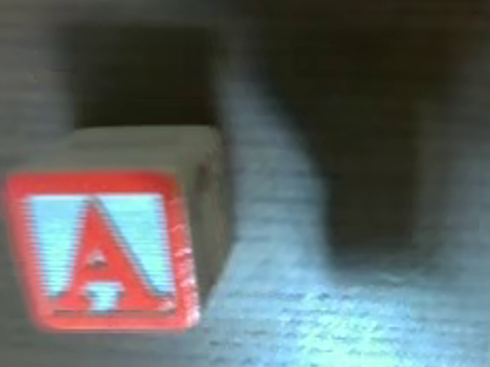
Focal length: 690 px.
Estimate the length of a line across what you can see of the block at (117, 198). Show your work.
True span ≈ 3.8 cm
Opposite edges: (117, 127), (117, 330)
Span in the image = 330 - 127 = 203 px
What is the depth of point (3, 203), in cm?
14.3
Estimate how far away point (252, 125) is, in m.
0.13
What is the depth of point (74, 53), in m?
0.13
